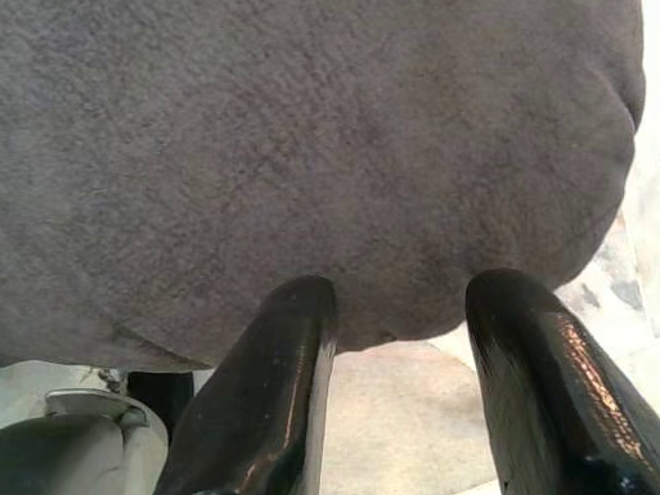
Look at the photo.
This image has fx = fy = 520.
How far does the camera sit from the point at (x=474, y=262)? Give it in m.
0.119
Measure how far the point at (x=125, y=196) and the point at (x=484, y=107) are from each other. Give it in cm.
8.0
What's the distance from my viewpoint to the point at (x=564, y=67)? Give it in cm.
10.9
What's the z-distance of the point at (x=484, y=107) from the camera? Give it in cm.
11.4
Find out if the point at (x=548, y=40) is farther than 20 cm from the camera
nope
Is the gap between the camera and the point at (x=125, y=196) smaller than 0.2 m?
yep
